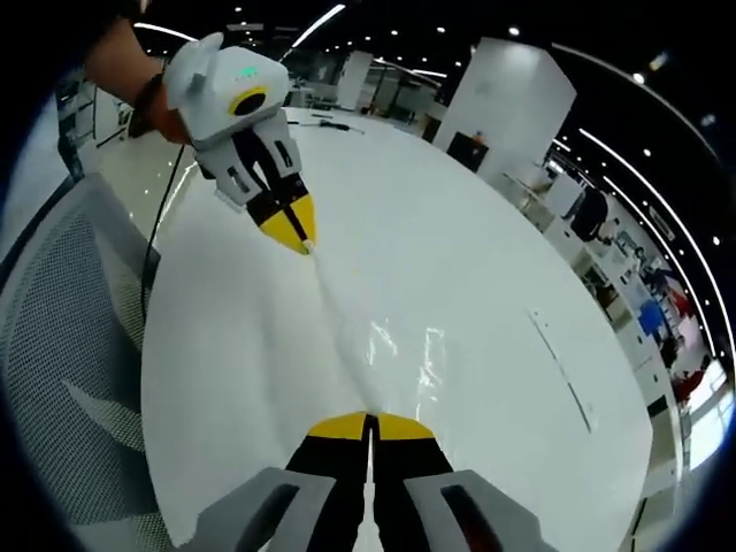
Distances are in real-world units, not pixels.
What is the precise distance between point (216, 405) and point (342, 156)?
2.231 feet

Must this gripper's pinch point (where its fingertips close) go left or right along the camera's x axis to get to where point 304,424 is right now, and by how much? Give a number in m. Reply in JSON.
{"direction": "left", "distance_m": 0.067}

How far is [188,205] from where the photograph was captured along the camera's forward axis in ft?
1.011

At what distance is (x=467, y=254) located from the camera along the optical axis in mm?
456

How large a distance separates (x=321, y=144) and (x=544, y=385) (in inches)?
33.67

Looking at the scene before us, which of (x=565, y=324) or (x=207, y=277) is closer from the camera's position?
(x=207, y=277)

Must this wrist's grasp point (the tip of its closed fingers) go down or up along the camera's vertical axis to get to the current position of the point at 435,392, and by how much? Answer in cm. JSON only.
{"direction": "down", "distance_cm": 5.1}

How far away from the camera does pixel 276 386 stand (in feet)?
0.638

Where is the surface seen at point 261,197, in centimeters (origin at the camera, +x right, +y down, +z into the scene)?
(-8.7, -7.8, 17.2)

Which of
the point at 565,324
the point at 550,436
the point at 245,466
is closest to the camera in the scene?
the point at 245,466

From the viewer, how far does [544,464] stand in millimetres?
198

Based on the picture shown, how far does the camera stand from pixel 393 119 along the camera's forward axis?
4.278 metres

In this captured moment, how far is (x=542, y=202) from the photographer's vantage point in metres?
1.729

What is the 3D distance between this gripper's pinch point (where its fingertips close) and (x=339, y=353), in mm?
117

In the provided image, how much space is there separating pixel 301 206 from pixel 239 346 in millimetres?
143

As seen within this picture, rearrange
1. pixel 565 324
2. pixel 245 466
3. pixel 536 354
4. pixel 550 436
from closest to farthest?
pixel 245 466 < pixel 550 436 < pixel 536 354 < pixel 565 324

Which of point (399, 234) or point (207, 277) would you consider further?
point (399, 234)

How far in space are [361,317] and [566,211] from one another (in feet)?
7.693

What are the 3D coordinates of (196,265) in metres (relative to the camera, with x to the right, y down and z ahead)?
(-0.216, -0.036, 0.245)

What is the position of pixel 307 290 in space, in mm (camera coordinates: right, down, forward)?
(-72, -4, 277)

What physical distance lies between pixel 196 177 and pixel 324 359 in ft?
1.522

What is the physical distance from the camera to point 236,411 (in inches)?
6.56

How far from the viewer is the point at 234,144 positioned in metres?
0.143

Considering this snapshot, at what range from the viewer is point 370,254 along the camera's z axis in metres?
0.356

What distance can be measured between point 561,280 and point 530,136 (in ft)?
7.682

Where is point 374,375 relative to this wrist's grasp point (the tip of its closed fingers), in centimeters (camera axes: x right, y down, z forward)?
(-0.7, 2.6, 10.5)

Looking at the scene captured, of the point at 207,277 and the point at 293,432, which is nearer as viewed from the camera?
the point at 293,432
